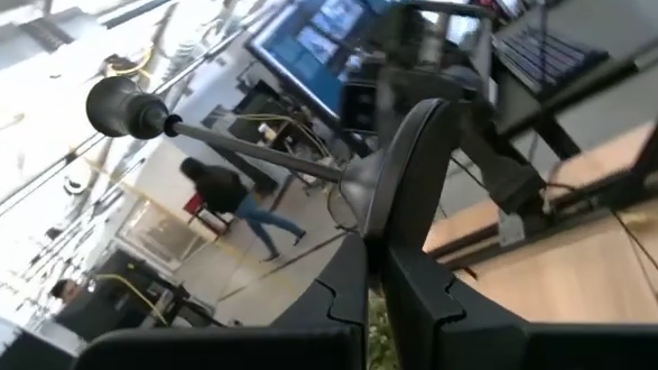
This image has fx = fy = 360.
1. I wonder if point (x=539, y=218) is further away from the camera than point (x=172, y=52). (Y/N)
N
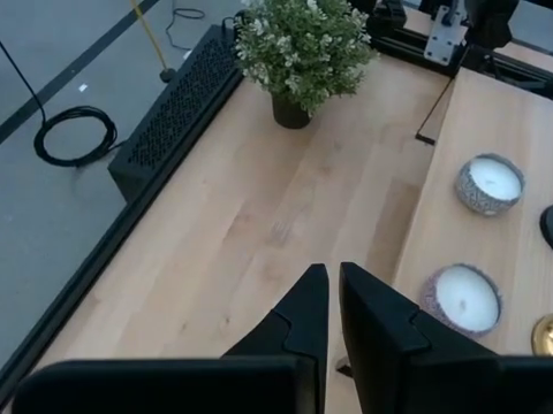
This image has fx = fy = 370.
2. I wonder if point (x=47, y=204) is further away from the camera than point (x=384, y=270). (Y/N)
Y
